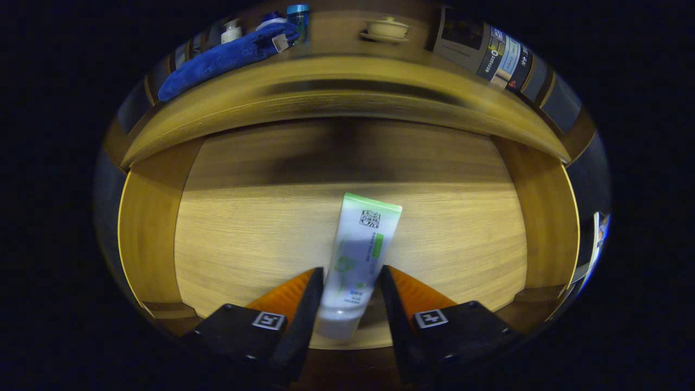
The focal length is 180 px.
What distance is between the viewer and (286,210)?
17.1 centimetres

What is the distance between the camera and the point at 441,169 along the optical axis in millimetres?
203

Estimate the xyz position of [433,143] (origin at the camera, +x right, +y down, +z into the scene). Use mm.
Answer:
(111, -94, 216)

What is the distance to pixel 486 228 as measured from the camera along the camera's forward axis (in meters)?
0.17

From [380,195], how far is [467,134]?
0.684 ft

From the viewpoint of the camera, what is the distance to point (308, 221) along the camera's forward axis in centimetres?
16.7

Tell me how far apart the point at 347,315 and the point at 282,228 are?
0.367ft

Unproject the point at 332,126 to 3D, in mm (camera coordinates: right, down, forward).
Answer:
(-27, -113, 209)

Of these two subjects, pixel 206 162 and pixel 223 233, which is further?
pixel 206 162

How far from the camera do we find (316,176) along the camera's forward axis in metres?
0.18

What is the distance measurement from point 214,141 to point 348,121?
208 mm

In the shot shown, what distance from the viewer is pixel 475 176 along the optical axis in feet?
0.66

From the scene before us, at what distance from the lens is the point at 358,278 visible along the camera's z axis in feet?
0.44

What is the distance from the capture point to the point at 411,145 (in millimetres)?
210

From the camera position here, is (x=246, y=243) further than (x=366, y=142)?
No

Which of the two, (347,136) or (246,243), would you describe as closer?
(246,243)

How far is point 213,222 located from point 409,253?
0.731ft

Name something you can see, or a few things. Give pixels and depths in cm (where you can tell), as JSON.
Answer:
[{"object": "lidded bowl", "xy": [387, 28]}, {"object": "small white jar", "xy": [232, 31]}, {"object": "blue cloth", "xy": [228, 57]}, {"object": "open wooden drawer", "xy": [244, 233], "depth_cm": 16.0}, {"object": "blue-capped bottle", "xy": [298, 16]}]
